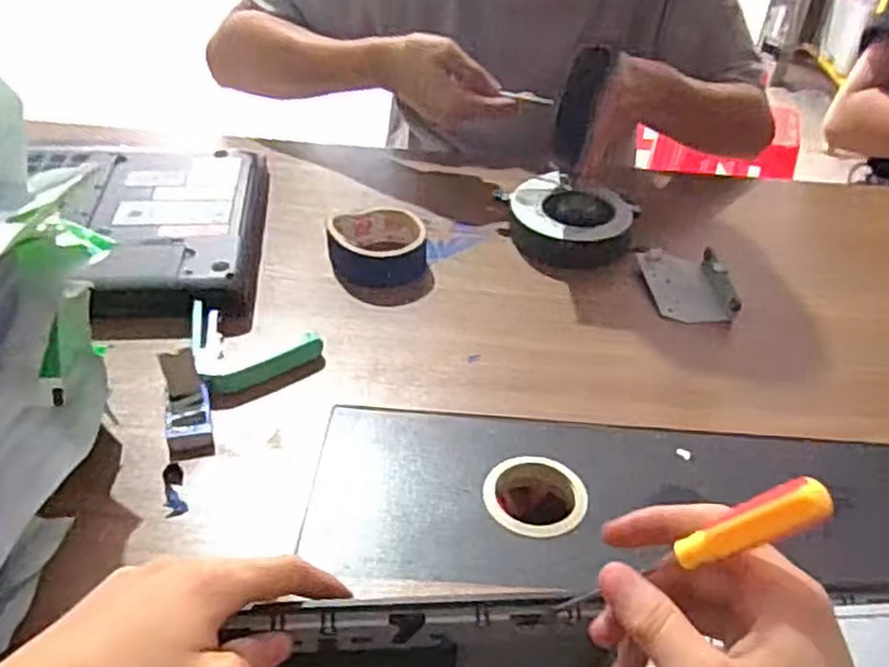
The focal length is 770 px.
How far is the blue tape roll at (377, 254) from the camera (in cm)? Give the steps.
Edge pixels: (327, 249), (427, 249)
Actual size across the view ≈ 8.8 cm
Size in pixels = 427 − 327 = 100 px
Distance = focal length × actual size ÷ size in pixels = 770 × 8.8 ÷ 100 = 67.8 cm
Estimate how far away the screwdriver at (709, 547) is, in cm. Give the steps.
Edge pixels: (563, 610), (830, 492)
Actual size across the view ≈ 11.4 cm
Size in pixels = √((830 − 563)² + (610 − 492)²) = 292 px
Distance = focal length × actual size ÷ size in pixels = 770 × 11.4 ÷ 292 = 30.1 cm
